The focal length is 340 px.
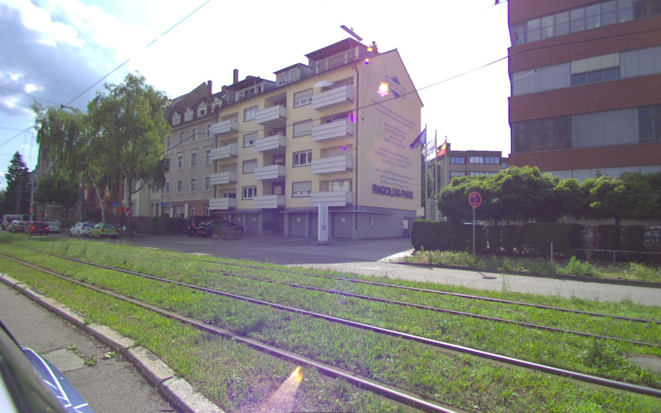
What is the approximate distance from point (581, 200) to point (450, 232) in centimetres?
549

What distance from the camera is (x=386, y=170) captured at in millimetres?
31484

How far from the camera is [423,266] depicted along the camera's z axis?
45.2 feet

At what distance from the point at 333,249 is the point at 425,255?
7638 millimetres

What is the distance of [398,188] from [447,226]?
1612cm

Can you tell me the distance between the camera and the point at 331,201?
2832 centimetres

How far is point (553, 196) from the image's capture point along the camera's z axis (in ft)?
47.9

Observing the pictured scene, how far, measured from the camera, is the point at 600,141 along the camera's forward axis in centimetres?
2600

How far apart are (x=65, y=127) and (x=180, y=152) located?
13.0 meters

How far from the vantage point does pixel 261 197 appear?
111ft

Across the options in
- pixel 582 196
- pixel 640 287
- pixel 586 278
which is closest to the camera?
pixel 640 287

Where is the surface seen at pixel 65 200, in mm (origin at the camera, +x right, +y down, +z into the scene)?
(-59187, -1109, 78307)

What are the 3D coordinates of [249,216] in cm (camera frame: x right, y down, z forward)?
(-813, 122, 3688)

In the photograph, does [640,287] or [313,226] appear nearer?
[640,287]

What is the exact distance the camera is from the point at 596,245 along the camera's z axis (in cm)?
1395

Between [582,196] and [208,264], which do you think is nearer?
[208,264]

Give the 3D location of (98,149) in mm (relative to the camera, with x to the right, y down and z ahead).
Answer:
(-21266, -5087, 32205)

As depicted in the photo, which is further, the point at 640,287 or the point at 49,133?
the point at 49,133

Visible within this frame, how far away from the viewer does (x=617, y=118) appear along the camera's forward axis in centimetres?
2552

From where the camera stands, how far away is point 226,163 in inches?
1559

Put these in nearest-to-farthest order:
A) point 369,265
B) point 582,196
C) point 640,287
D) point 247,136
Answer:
point 640,287 < point 369,265 < point 582,196 < point 247,136

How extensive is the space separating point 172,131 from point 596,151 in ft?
154

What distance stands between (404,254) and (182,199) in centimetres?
3575
